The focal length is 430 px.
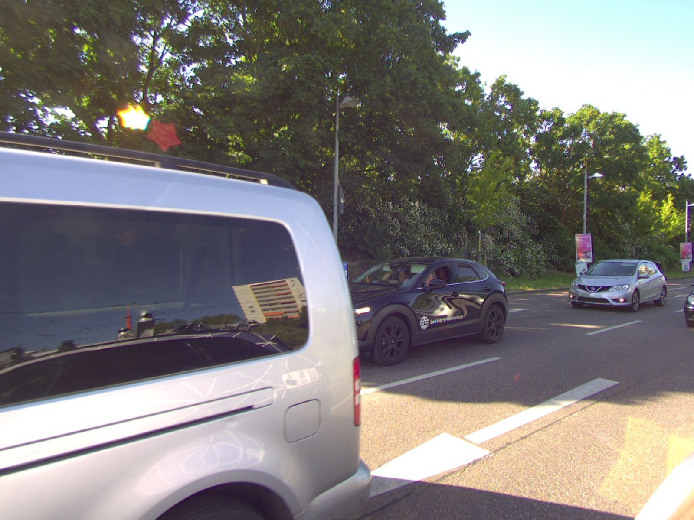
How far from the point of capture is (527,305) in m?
13.4

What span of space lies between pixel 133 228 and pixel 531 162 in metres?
34.5

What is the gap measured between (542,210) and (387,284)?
86.6 feet

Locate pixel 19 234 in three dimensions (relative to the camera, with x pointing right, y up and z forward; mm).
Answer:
(-920, 69, 1204)

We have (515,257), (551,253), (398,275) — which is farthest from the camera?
(551,253)

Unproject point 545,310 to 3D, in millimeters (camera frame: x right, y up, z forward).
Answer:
(5647, -1378, 12259)

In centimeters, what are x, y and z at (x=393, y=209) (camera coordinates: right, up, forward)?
(230, 238, 2108)

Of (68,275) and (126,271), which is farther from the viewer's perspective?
(126,271)

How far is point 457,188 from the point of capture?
2545 centimetres

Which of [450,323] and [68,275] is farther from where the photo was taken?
[450,323]

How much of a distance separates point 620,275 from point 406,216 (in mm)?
10101

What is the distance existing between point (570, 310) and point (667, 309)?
3.02 metres

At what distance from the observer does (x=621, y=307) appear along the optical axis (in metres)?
12.9

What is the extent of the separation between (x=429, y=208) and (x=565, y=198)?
13.3 meters

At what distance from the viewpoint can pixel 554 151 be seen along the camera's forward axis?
28888 mm

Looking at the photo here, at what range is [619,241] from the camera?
3891cm

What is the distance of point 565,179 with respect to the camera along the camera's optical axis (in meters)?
28.7

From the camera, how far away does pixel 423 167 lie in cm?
1530

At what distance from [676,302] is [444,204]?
40.3 ft

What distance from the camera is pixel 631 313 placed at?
38.5 ft

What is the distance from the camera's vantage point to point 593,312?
1185 centimetres

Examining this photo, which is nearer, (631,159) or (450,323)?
(450,323)

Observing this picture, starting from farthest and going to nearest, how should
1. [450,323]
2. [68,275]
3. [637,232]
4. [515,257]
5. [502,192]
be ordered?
1. [637,232]
2. [502,192]
3. [515,257]
4. [450,323]
5. [68,275]
